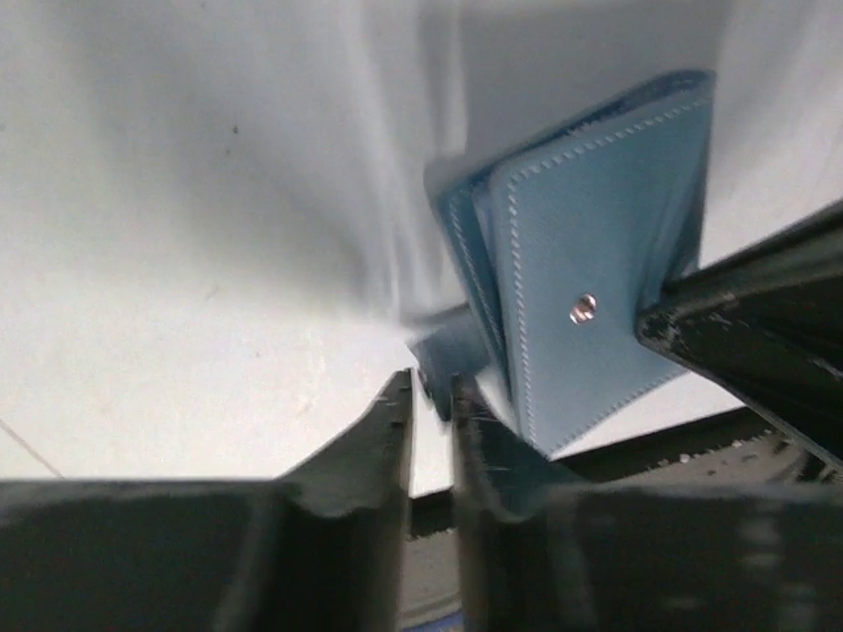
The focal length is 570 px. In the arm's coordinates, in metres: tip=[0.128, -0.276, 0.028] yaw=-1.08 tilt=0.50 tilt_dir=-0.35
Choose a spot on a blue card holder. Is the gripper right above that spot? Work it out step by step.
Blue card holder: pixel (571, 223)
Where the gripper would land: (404, 347)
Gap right in the image ≈ 0.037 m
Gap up in the image ≈ 0.041 m
Image right, in the arm's axes = (cos(yaw), sin(yaw)) = (cos(-1.08), sin(-1.08)) = (0.471, -0.882)
Image up, in the arm's axes = (-sin(yaw), cos(yaw)) = (0.882, 0.471)
Move = gap right × image right + gap up × image up = 0.037 × (0.471, -0.882) + 0.041 × (0.882, 0.471) = (0.054, -0.013) m
New position = tip + move = (0.128, -0.276) + (0.054, -0.013) = (0.182, -0.289) m
Distance to move = √(0.054² + (-0.013)²) = 0.056 m
Lined up (within 0.02 m)? 0.056 ≥ 0.02, so no
